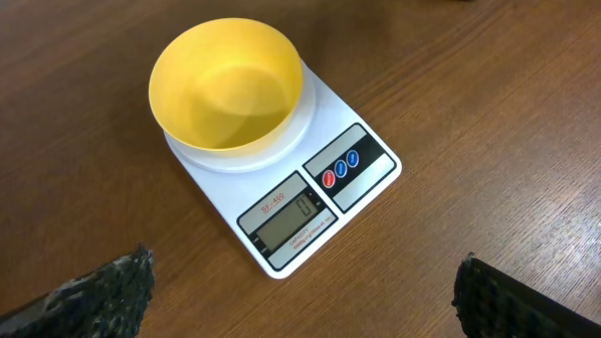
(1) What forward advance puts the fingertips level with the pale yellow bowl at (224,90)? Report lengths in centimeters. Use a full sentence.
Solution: To be level with the pale yellow bowl at (224,90), the gripper must still advance 22.3cm.
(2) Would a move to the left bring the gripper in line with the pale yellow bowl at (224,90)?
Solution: yep
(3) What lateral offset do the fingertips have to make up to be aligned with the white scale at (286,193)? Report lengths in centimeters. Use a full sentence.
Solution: The arm's lateral step to align the jaws with the white scale at (286,193) is 1.9cm left.
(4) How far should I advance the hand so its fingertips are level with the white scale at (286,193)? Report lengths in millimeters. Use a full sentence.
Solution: The fingertips would draw even with the white scale at (286,193) after a forward move of 168mm.
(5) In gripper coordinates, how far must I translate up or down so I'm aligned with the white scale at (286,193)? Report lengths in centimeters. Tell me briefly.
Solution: You'd move 7.9cm down.
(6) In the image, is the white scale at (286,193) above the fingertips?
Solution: Yep.
